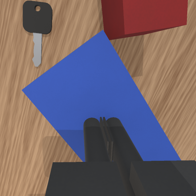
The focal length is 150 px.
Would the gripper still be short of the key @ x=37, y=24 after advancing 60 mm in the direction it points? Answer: no
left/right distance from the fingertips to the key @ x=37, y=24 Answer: Seen from the wrist camera, the key @ x=37, y=24 is offset from the fingertips by 4.4 cm left.
